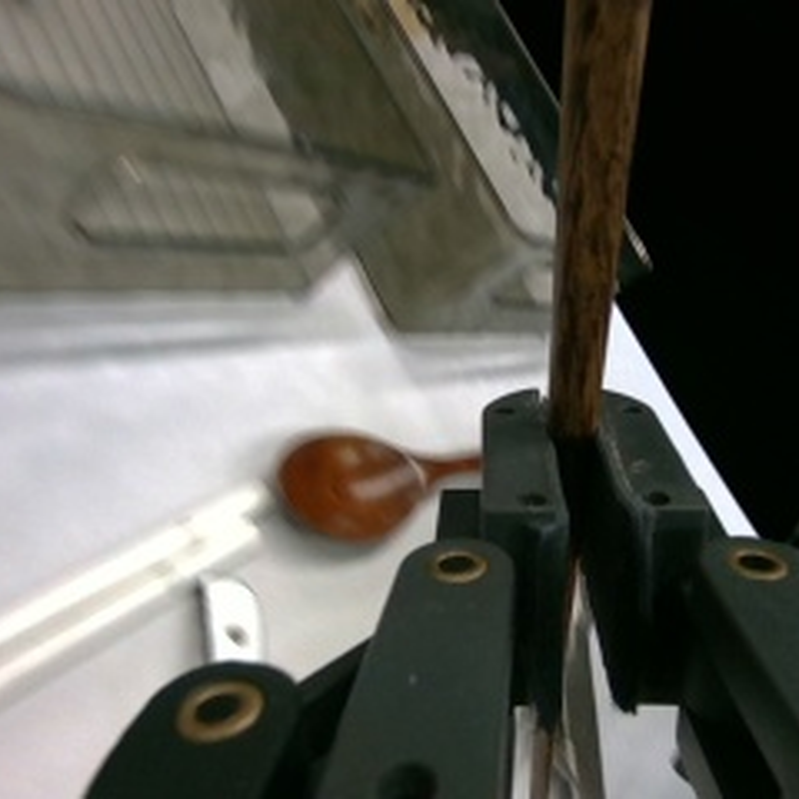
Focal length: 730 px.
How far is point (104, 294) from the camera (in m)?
0.220
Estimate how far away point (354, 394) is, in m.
0.289
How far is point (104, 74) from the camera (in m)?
0.270
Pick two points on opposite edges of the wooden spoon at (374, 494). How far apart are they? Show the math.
Physical size ~ 3.5 cm
Opposite edges: (366, 540), (383, 445)
Size in the image = sqrt((383 - 366)**2 + (540 - 445)**2) = 97 px
